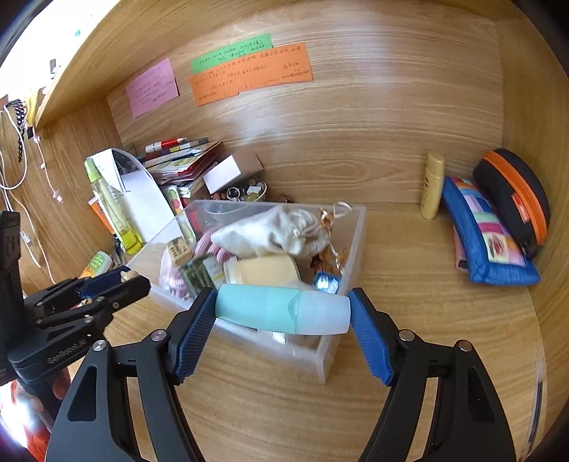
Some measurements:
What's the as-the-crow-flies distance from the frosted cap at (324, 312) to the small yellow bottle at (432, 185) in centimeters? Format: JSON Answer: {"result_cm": 27.0}
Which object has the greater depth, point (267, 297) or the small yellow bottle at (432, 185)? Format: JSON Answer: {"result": "small yellow bottle at (432, 185)"}
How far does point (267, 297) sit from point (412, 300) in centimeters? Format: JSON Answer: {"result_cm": 18.3}
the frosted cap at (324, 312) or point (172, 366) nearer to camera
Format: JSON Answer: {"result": "point (172, 366)"}
